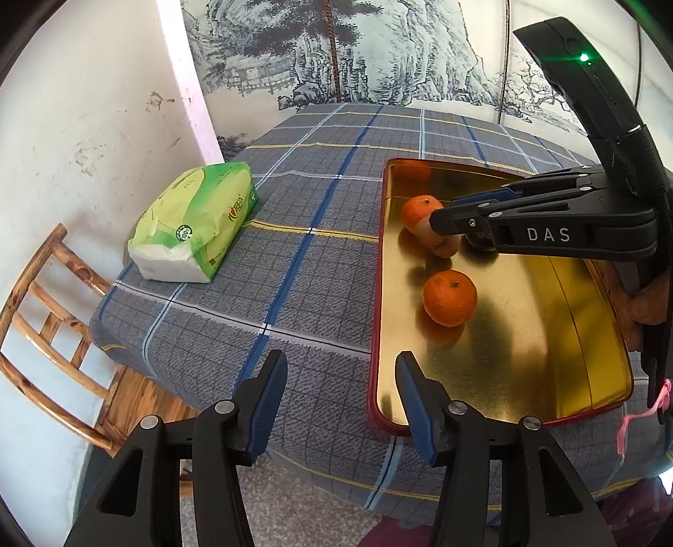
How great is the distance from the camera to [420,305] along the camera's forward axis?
186 mm

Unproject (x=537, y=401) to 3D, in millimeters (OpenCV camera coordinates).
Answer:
(138, 85, 125)

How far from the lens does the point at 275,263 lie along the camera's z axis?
229mm

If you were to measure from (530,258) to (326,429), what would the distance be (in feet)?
0.768

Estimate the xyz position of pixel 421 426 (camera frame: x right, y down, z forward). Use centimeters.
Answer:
(2.7, 4.9, 7.1)

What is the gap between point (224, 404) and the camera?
0.076 metres

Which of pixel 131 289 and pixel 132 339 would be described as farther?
pixel 131 289

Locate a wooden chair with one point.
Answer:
(58, 358)

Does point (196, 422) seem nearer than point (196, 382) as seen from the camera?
Yes

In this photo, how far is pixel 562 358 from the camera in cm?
14.1

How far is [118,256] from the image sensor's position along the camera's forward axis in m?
0.646

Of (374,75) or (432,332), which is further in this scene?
(374,75)

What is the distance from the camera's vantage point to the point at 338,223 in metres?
0.258

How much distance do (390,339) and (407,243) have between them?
3.77 inches

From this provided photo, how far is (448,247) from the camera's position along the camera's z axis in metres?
0.201

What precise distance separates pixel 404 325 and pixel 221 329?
0.136 meters

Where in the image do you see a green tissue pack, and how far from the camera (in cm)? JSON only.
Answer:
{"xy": [197, 229], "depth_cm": 20.7}

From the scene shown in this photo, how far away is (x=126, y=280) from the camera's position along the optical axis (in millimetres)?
234

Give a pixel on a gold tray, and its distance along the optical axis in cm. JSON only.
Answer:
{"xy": [554, 340], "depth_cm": 15.1}

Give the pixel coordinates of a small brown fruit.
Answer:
(425, 229)

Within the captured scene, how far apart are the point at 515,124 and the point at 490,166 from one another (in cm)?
49.6
